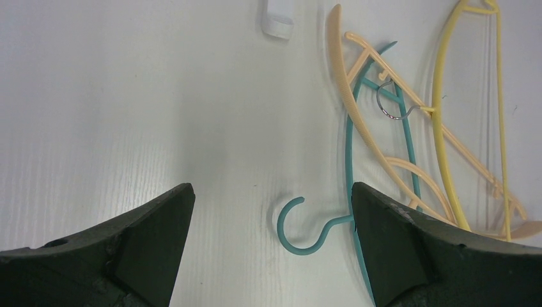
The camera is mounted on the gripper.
Relative to the camera, the surface at [346, 204] is deeper than the surface at [35, 128] by eight centimetres.
The distance from the camera to the surface at [462, 142] exceeds that to the surface at [317, 272] by seven centimetres.
Weighing the surface at [123, 254] against the surface at [194, 33] for camera distance, the nearer is the surface at [123, 254].
The surface at [128, 139] appears at a camera distance of twenty-five centimetres.
Measured in 3D, the distance from the surface at [128, 139] to the surface at [123, 254] is twenty centimetres.
